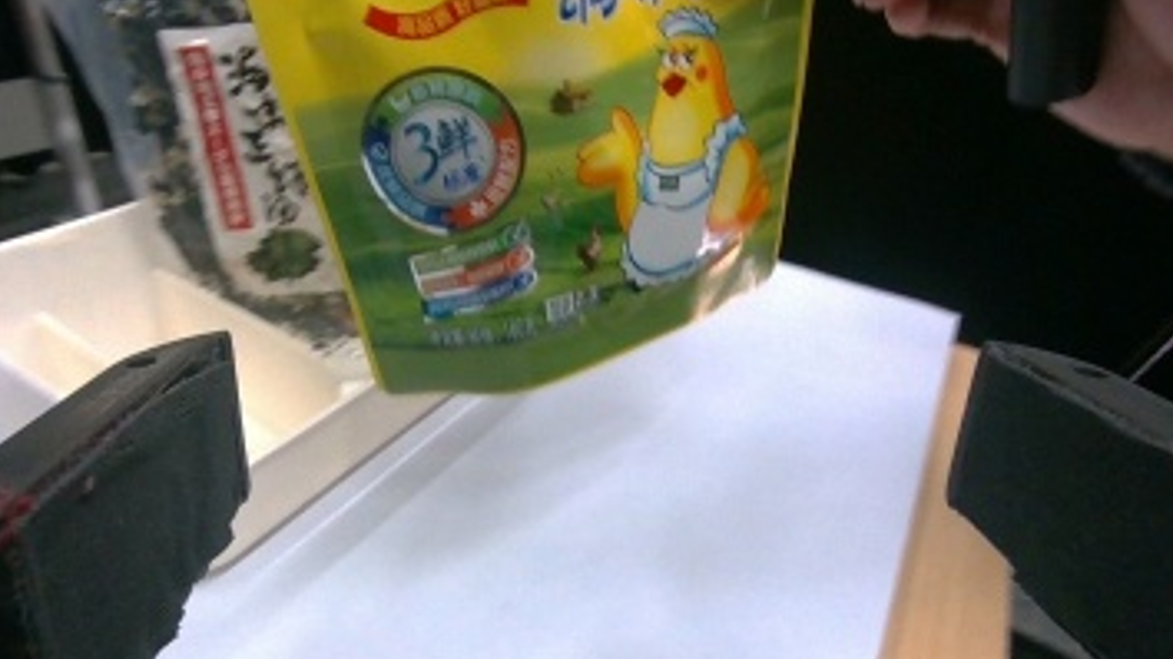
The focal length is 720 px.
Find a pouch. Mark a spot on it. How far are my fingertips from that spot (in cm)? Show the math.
Where the fingertips would meet: pixel (591, 386), depth ~ 11.4 cm
Pouch: pixel (525, 153), depth ~ 20.6 cm
Ahead = object depth - fingertip depth = 20.6 - 11.4 = 9.2 cm
Right of the fingertips ~ -1.1 cm
Down from the fingertips ~ -6.0 cm
Total distance = sqrt(ahead**2 + right**2 + down**2) = sqrt(9.2**2 + (-1.1)**2 + (-6.0)**2) = 11.0 cm
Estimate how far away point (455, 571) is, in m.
0.287
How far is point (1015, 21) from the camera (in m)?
0.223
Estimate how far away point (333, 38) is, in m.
0.185
